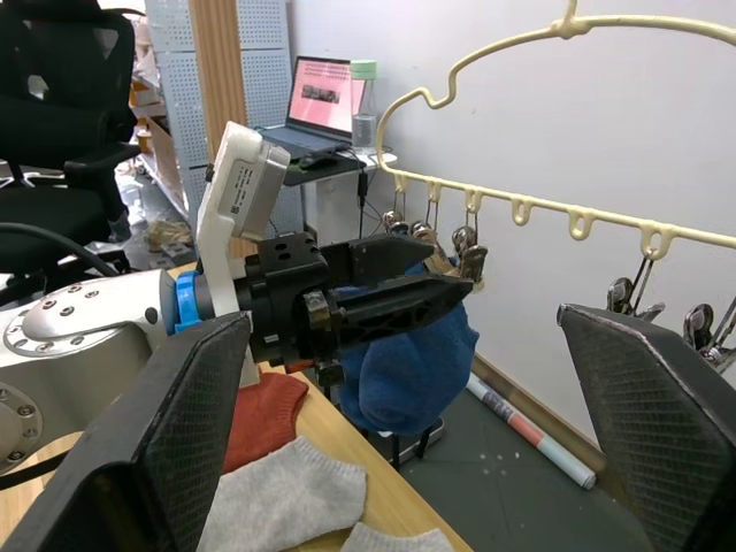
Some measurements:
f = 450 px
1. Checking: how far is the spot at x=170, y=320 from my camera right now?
About 20.0 cm from the camera.
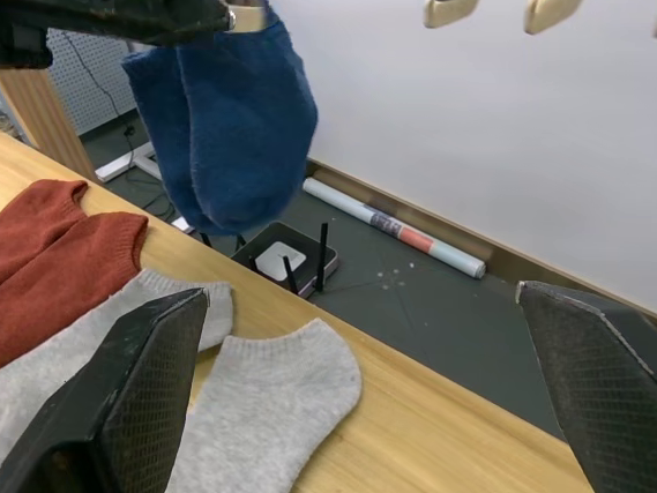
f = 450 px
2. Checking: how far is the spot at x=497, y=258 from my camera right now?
About 116.6 cm from the camera.
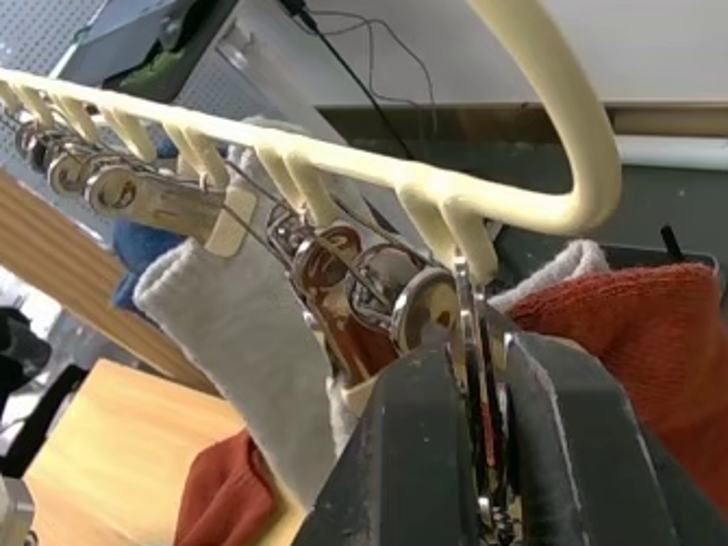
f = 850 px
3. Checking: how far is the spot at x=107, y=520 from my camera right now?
About 54.0 cm from the camera.
